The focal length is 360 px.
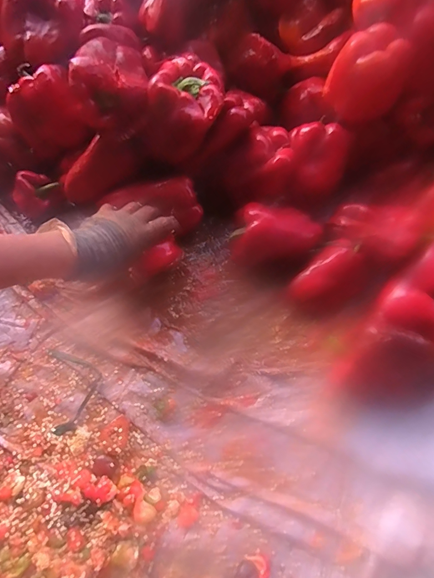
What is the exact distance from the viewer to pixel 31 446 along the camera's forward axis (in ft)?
1.475

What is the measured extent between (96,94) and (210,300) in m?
0.307

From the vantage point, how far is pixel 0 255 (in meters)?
0.320

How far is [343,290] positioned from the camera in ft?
1.676

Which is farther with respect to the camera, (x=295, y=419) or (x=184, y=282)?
(x=184, y=282)

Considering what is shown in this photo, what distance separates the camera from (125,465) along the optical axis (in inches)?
17.52

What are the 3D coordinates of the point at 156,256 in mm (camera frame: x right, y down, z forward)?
(-79, -42, 460)

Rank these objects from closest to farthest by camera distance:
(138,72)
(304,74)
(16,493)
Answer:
(16,493)
(138,72)
(304,74)

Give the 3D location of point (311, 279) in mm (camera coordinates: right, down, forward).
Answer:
(129, -13, 490)

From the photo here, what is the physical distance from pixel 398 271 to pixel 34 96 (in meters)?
0.556

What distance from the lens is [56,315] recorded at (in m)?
0.511

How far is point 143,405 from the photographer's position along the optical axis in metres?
0.464

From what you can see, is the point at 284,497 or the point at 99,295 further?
the point at 99,295

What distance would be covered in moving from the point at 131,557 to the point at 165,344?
0.250 meters

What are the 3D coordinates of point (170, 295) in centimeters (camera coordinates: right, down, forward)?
(-6.9, 1.1, 52.7)

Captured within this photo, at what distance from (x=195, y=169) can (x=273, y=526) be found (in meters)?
0.470

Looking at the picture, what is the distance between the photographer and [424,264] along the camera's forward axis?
485mm

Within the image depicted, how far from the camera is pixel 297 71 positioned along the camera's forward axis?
559 millimetres

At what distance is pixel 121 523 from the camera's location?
1.350 ft

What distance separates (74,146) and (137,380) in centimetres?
36.5

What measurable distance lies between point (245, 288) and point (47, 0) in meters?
0.480

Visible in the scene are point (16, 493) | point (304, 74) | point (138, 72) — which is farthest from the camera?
point (304, 74)
